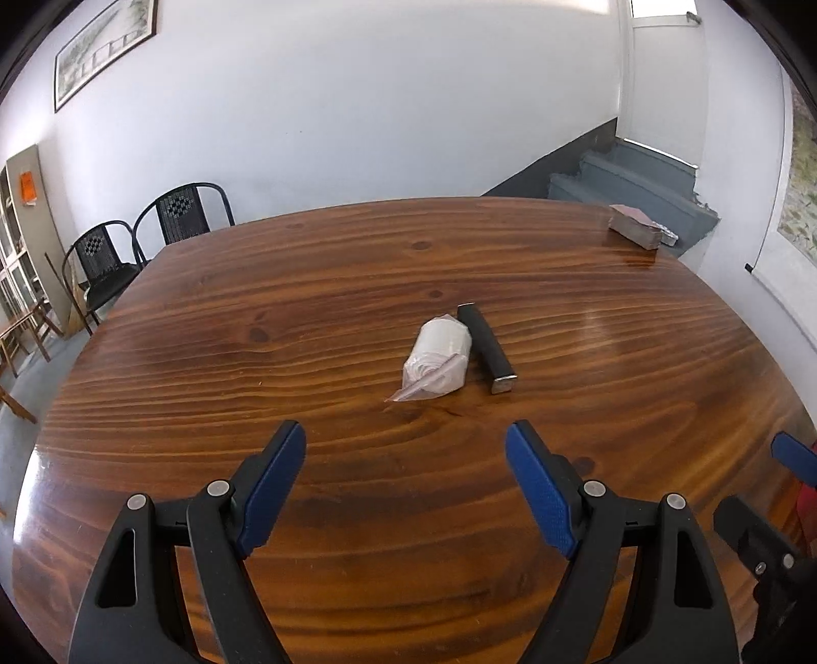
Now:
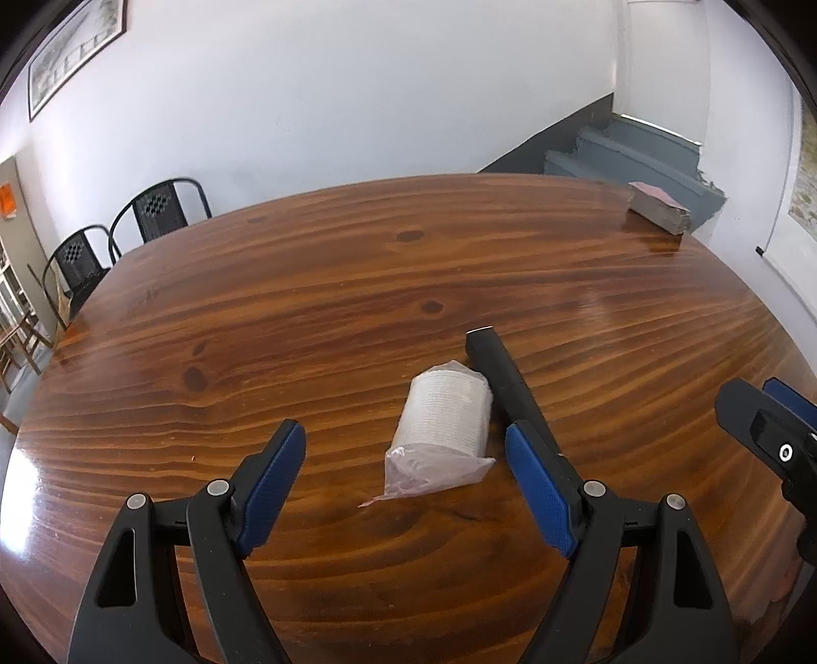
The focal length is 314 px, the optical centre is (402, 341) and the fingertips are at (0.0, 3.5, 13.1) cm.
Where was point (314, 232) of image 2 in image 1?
[346, 239]
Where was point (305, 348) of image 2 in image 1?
[345, 316]
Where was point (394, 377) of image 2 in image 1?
[408, 334]
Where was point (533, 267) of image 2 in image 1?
[518, 270]
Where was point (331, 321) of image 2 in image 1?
[364, 299]
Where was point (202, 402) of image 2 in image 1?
[267, 349]
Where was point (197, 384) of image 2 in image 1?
[260, 338]
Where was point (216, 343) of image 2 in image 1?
[274, 312]
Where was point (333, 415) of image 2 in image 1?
[365, 355]
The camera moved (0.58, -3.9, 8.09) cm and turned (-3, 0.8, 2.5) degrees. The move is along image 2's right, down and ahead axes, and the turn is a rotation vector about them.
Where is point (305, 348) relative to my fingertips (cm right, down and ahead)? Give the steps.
Match in image 1: (345, 316)
Lens distortion: small
Without the rotation = (345, 316) rotated by (3, -0.8, -2.5) degrees = (339, 302)
Parallax in y = 302 − 348 = -46 px
Pixels from centre = 302 − 341 = -39 px
Depth = (focal length × move down − pixels from centre × move ahead) / parallax = (314 × (-3.9) − (-39) × 8.09) / (-46) = (-1224.6 − (-315.51)) / (-46) = -909.09 / (-46) = 19.8 cm
Right of the camera ≈ -6.3 cm
Down from the camera ≈ 0.4 cm
Offset = (right, down, depth) − fingertips = (-6.3, 0.4, 19.8) − (0.0, 3.5, 13.1) = (-6.3, -3.1, 6.7) cm
Would the fingertips close on that exact spot? no
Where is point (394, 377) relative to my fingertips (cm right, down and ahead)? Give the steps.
Match in image 1: (408, 334)
Lens distortion: small
Without the rotation = (408, 334) rotated by (3, -0.8, -2.5) degrees = (403, 317)
Parallax in y = 317 − 377 = -60 px
Pixels from centre = 317 − 341 = -24 px
Depth = (focal length × move down − pixels from centre × move ahead) / parallax = (314 × (-3.9) − (-24) × 8.09) / (-60) = (-1224.6 − (-194.16)) / (-60) = -1030.44 / (-60) = 17.2 cm
Right of the camera = (x − centre x) × depth / focal length = (394 − 402) × 17.2 / 314 = -0.4 cm
Down from the camera = (y − centre y) × depth / focal length = (377 − 341) × 17.2 / 314 = 2.0 cm
Offset = (right, down, depth) − fingertips = (-0.4, 2.0, 17.2) − (0.0, 3.5, 13.1) = (-0.4, -1.5, 4.1) cm
Would the fingertips close on that exact spot? no
